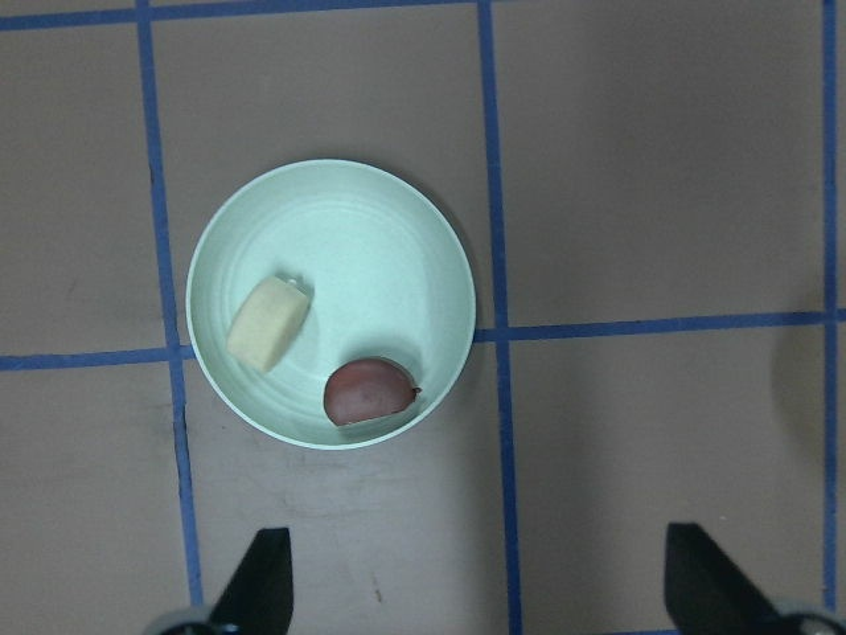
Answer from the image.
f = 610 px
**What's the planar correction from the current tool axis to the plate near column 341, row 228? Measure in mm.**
74 to the left, 93 up

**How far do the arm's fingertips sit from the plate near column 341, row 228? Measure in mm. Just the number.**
318

